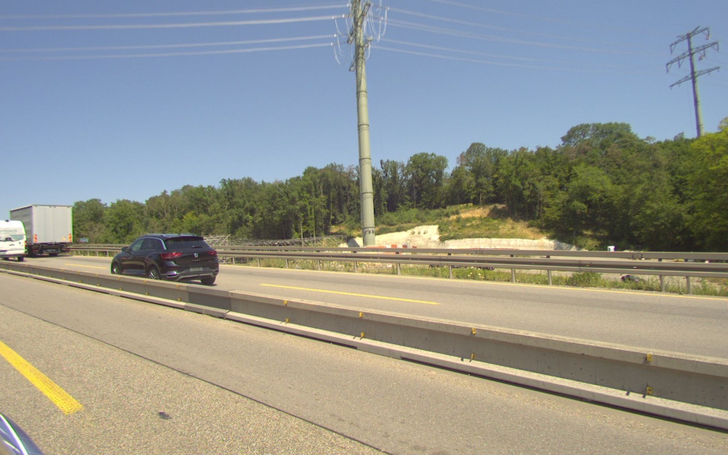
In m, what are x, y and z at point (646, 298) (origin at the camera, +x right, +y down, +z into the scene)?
(5.82, 1.41, 8.88)

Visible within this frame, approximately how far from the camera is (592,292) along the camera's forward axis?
9680mm

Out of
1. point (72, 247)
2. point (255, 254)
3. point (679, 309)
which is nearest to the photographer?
point (679, 309)

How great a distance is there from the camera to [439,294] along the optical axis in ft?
32.2

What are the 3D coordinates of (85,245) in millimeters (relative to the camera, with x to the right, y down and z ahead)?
(-22691, 1439, 33122)

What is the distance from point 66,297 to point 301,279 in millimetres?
6274

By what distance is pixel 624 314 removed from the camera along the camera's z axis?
7366mm

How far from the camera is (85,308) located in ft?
28.2

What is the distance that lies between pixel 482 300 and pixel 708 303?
4.03m

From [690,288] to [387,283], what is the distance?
23.8ft

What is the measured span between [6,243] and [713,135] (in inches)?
3613

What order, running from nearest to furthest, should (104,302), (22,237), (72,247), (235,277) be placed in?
(104,302) → (235,277) → (22,237) → (72,247)

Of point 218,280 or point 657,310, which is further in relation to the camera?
point 218,280

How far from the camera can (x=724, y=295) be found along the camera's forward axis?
8949 mm

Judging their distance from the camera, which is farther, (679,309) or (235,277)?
(235,277)

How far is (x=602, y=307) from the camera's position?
794 centimetres

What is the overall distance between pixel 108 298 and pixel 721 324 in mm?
12203

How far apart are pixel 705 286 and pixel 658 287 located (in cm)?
97

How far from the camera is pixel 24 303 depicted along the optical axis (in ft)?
31.0

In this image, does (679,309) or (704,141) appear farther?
(704,141)

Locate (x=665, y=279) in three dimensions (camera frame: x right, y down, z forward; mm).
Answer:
(7037, 1183, 10075)

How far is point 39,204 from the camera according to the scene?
94.7 feet

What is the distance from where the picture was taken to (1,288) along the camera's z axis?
12472 millimetres
